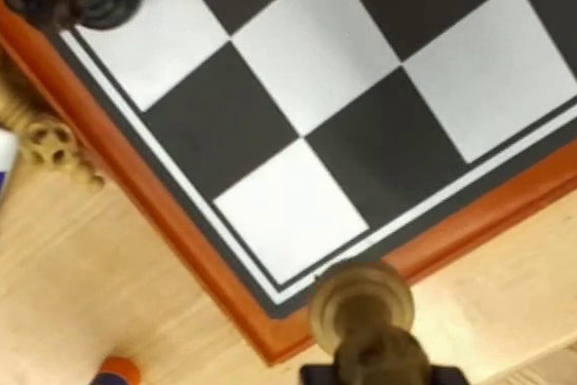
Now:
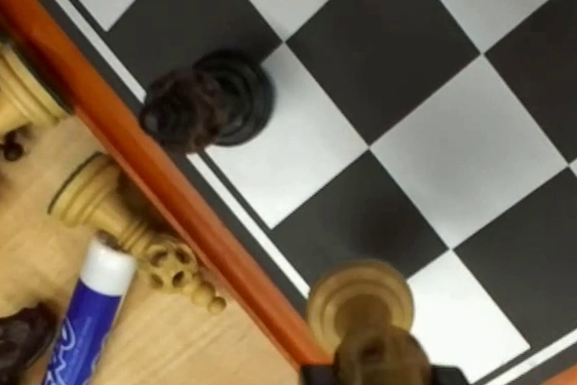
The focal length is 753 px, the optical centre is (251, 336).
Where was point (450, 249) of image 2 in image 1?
[301, 137]
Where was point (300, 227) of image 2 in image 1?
[170, 111]
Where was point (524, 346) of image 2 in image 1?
[363, 227]
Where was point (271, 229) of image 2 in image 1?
[143, 112]
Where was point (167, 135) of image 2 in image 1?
[32, 14]
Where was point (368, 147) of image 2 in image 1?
[229, 38]
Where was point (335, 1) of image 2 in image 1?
out of view
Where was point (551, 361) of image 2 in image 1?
[386, 240]
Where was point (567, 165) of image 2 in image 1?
[400, 64]
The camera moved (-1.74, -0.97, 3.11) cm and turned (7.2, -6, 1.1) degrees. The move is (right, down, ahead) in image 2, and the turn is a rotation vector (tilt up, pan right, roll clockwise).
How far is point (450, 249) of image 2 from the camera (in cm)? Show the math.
In image 1: (301, 137)
Lens distortion: small
Corrected for the turn = (301, 137) rotated by (-7.2, 6, -1.1) degrees = (376, 232)
Parallax in x = 376 - 450 = -74 px
Pixels from centre = 376 - 251 = 125 px
Depth = (focal length × move right - pixels from centre × move ahead) / parallax = (753 × (-1.74) - 125 × 3.11) / (-74) = (-1310.22 - 388.75) / (-74) = -1698.97 / (-74) = 23.0 cm
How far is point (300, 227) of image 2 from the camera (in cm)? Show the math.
In image 1: (170, 111)
Lens distortion: small
Corrected for the turn = (170, 111) rotated by (-7.2, 6, -1.1) degrees = (247, 213)
Parallax in x = 247 - 300 = -53 px
Pixels from centre = 247 - 251 = -4 px
Depth = (focal length × move right - pixels from centre × move ahead) / parallax = (753 × (-1.74) - (-4) × 3.11) / (-53) = (-1310.22 - (-12.44)) / (-53) = -1297.78 / (-53) = 24.5 cm
